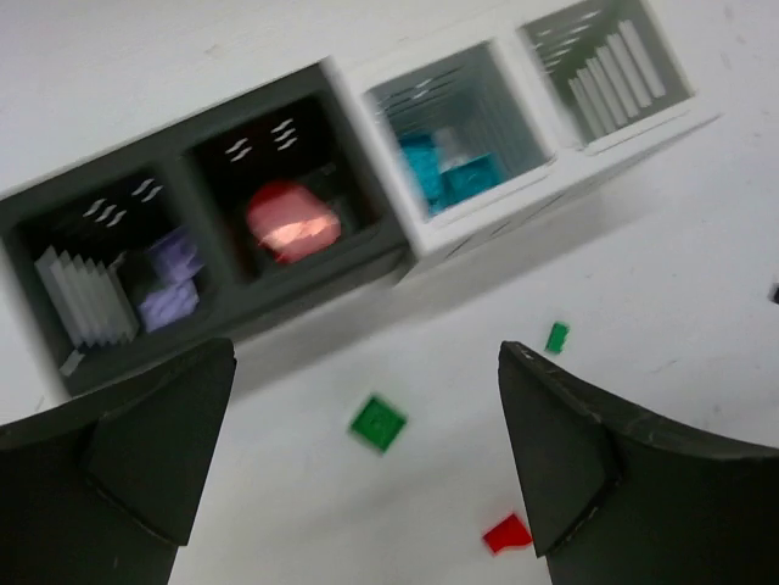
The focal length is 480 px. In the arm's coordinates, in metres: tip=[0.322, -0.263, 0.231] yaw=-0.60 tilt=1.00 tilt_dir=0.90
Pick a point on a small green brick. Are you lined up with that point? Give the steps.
Small green brick: at (377, 425)
Going straight down, the gripper lands at: (342, 350)
Gap right in the picture ≈ 0.026 m
Gap up in the picture ≈ -0.054 m
Picture right, in the arm's axes = (cos(yaw), sin(yaw)) = (cos(-0.60), sin(-0.60)) = (0.825, -0.565)
Picture up, in the arm's axes = (-sin(yaw), cos(yaw)) = (0.565, 0.825)
Move = gap right · picture right + gap up · picture up = 0.026 · (0.825, -0.565) + (-0.054) · (0.565, 0.825) = (-0.009, -0.059) m
Goal = tip + move = (0.322, -0.263) + (-0.009, -0.059) = (0.313, -0.322) m
Length of the move = √((-0.009)² + (-0.059)²) = 0.060 m
Lined up (within 0.02 m)? 0.060 ≥ 0.02, so no
